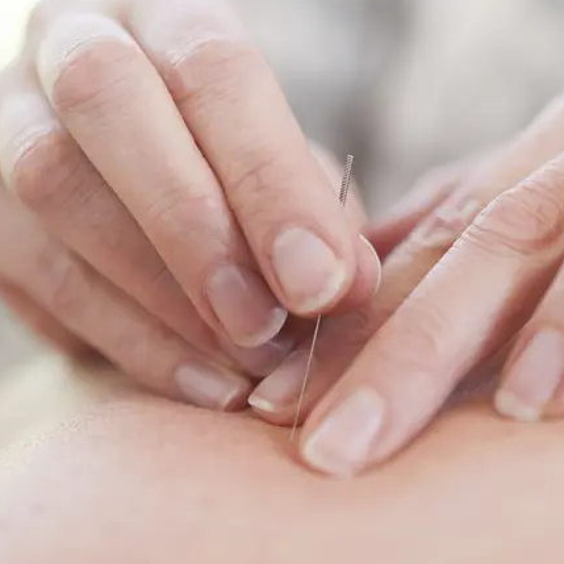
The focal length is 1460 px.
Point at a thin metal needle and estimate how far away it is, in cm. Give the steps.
Position in the image: (318, 318)
Endpoints: (289, 439), (352, 155)
Size in pixels = √((352 − 289)² + (439 − 155)²) = 291 px
Physical size ≈ 4.8 cm
Distance = focal length × physical size / size in pixels = 1460 × 4.8 / 291 = 24.1 cm
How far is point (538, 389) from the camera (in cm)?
20.5
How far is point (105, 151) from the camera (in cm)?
22.8
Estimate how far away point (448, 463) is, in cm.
19.7
